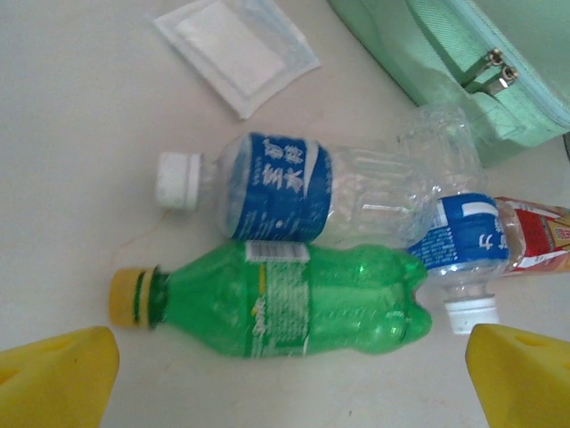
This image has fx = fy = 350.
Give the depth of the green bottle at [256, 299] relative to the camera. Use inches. Looks like 6.3 inches.
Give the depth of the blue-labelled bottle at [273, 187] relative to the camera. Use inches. Looks like 6.9 inches.
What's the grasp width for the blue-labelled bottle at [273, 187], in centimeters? Something like 5.6 centimeters.
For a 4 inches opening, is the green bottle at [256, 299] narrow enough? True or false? true
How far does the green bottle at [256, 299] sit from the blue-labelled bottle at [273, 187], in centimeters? approx 5.5 centimeters
